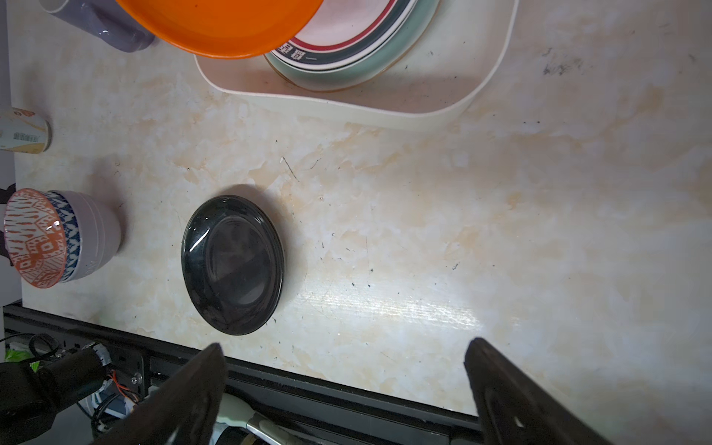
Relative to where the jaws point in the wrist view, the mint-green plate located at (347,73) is ninety-one millimetres up.
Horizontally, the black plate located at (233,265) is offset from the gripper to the left.
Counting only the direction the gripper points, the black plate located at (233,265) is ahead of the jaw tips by one hundred eighty-eight millimetres.
